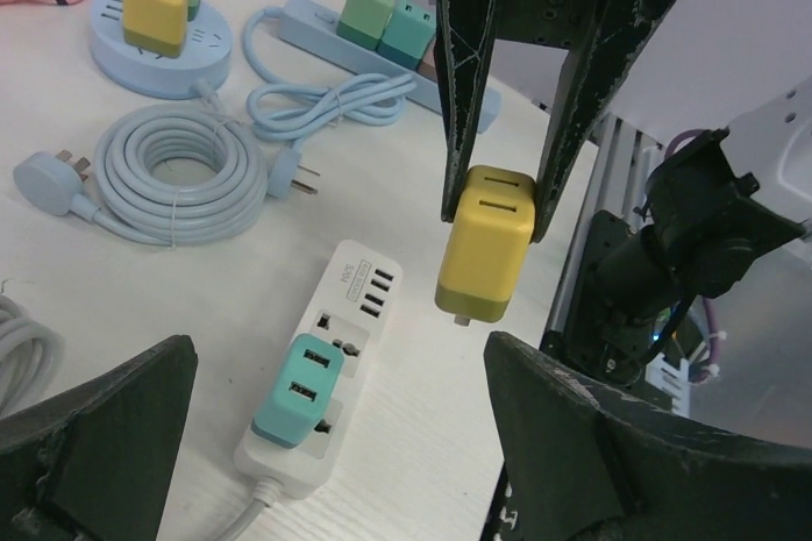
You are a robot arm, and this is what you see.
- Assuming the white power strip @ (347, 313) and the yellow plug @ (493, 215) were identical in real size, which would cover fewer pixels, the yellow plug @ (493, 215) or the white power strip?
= the white power strip
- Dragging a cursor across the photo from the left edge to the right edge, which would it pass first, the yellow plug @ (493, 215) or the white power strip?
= the white power strip
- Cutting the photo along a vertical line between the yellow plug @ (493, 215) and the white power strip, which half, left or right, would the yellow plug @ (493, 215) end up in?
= right
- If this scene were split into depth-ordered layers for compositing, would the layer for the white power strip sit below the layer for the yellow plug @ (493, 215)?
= yes
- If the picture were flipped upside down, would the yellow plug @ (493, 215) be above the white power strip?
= no
